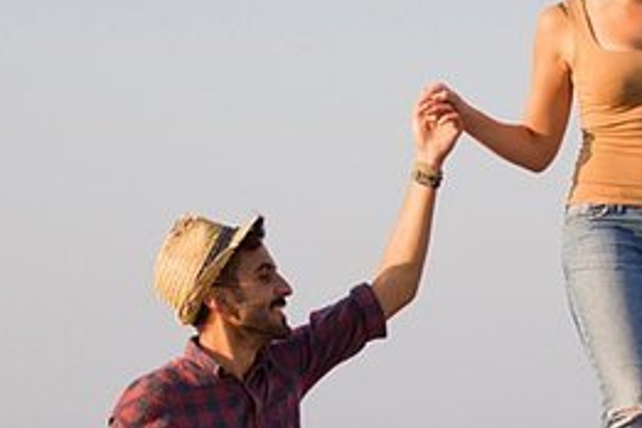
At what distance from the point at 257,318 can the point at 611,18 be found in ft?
5.31

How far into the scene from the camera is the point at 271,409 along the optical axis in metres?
10.3

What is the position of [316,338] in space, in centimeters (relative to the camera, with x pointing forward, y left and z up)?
(1063, 1, -34)

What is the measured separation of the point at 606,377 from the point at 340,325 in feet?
2.64

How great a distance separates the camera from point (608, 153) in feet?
36.4

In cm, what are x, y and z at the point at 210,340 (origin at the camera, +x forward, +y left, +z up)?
(1030, 29, -33)

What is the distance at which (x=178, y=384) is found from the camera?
10122 mm

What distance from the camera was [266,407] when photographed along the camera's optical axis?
10.2 meters

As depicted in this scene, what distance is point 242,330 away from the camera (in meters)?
10.3

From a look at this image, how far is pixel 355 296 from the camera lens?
35.3 ft

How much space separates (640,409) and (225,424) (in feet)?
4.32

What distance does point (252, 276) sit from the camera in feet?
33.8

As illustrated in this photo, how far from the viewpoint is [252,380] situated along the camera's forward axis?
10.3 metres

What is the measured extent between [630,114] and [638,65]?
0.52 ft

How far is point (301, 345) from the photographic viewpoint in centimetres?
1059

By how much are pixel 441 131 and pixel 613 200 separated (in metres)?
0.53

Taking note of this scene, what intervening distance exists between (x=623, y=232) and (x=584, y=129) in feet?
1.47

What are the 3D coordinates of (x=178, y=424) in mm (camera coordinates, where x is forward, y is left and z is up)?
(10053, 367, -542)
